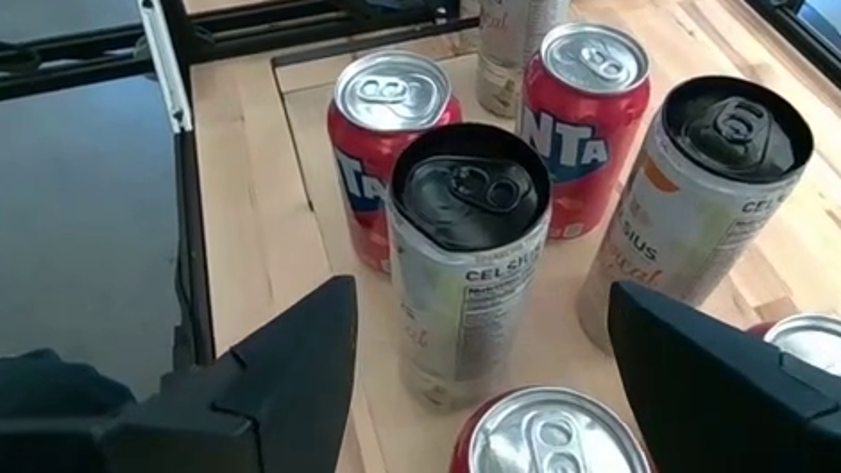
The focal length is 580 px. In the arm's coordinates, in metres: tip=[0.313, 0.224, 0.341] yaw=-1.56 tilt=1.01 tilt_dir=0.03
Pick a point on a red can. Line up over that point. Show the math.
Red can: pixel (553, 455)
Spot straight below the gripper: (486, 433)
Offset right in the image ≈ 0.020 m
Offset up in the image ≈ -0.007 m
Image right, in the arm's axes = (cos(yaw), sin(yaw)) = (cos(-1.56), sin(-1.56)) = (0.011, -1.000)
Image up, in the arm's axes = (-sin(yaw), cos(yaw)) = (1.000, 0.011)
Move = offset right × image right + offset up × image up = 0.020 × (0.011, -1.000) + (-0.007) × (1.000, 0.011) = (-0.007, -0.020) m
Goal = tip + move = (0.313, 0.224) + (-0.007, -0.020) = (0.306, 0.204) m
Length of the move = √((-0.007)² + (-0.020)²) = 0.021 m
Lined up to begin with (within 0.02 m)? 0.021 ≥ 0.02, so no
